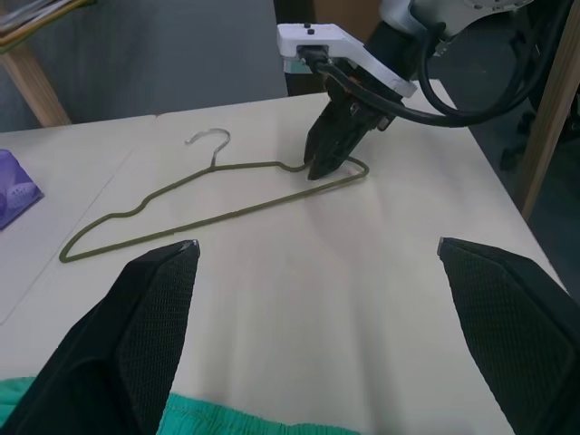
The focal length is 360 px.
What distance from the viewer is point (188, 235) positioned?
30.2 centimetres

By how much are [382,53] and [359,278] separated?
165 mm

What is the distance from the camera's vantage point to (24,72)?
52.8 centimetres

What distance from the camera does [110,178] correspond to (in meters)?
0.402

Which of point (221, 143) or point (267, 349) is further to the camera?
point (221, 143)

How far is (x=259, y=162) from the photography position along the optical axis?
0.370 metres

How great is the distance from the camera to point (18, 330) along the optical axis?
9.94 inches

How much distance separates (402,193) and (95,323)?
10.57 inches

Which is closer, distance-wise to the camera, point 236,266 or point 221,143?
point 236,266

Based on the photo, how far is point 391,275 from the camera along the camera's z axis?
0.767ft

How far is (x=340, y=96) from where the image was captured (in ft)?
0.906

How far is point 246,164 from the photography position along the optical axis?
1.212 feet

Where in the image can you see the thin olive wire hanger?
[215, 218]

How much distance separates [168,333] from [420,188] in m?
0.263

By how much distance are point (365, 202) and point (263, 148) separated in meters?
0.148

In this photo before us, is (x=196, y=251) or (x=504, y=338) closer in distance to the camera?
(x=504, y=338)

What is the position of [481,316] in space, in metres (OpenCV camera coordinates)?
(0.045, 0.023, 0.082)

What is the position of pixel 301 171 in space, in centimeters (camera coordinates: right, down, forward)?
(1.1, -4.6, 34.3)
